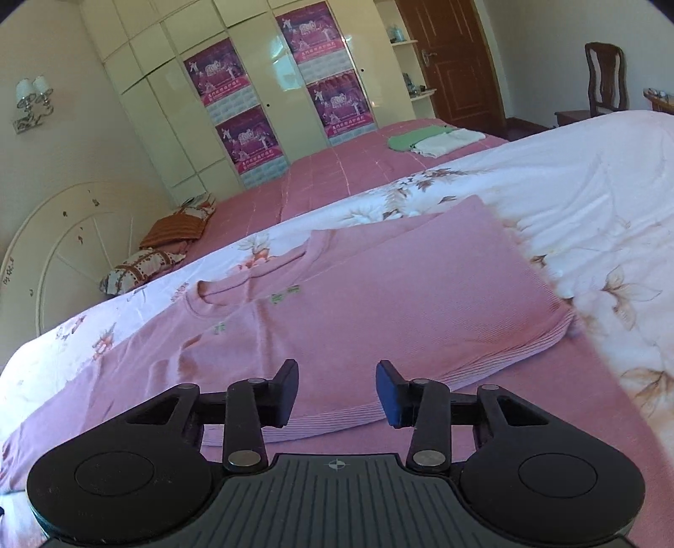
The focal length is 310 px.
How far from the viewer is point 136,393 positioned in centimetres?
27.5

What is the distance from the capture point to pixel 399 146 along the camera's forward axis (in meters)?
1.32

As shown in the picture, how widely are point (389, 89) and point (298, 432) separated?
2502mm

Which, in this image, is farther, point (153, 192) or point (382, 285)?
point (153, 192)

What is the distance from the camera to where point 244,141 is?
2.12m

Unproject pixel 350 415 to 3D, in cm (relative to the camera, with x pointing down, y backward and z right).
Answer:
(7.6, -18.6, 0.8)

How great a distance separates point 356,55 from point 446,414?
98.77 inches

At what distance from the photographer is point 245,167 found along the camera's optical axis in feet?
7.34

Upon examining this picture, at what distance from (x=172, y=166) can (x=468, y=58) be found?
2849 millimetres

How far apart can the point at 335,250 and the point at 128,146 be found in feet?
7.57

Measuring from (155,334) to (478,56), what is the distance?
339.5 centimetres

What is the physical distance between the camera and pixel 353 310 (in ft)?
0.84

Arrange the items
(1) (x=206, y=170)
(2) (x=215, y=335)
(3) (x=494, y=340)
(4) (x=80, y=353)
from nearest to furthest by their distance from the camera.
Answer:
(3) (x=494, y=340) → (2) (x=215, y=335) → (4) (x=80, y=353) → (1) (x=206, y=170)

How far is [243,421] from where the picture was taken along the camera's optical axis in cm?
7.0

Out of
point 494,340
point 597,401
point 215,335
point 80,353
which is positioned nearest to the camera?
point 597,401

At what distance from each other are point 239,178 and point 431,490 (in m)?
2.54

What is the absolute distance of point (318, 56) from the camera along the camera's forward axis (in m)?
1.82

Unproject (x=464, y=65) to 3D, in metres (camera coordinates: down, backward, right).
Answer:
(-2.164, -2.260, 1.219)

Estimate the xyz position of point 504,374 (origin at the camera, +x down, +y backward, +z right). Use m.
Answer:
(0.050, -0.166, 0.100)

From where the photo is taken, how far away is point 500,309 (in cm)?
19.9

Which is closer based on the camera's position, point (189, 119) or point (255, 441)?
point (255, 441)

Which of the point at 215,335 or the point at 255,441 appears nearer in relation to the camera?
the point at 255,441

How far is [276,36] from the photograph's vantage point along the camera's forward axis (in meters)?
1.67
